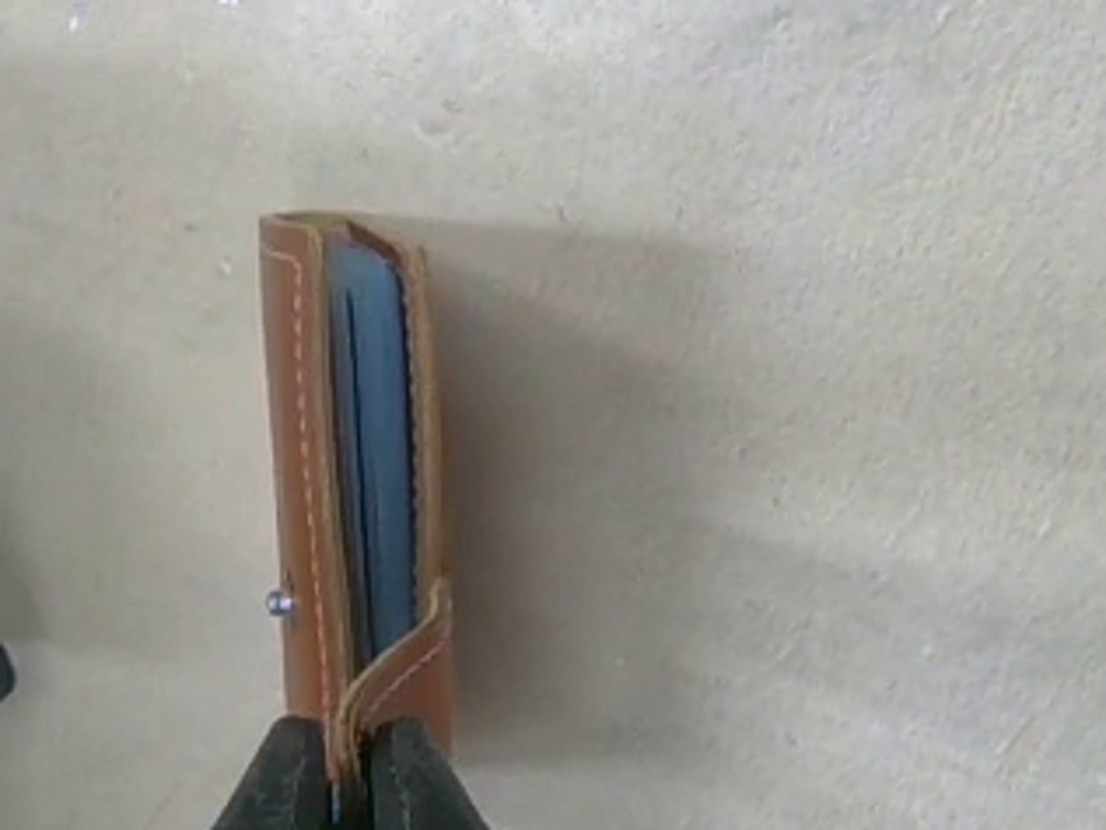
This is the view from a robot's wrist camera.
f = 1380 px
the wallet max extent: 6 centimetres
the wallet grasp width: 2 centimetres
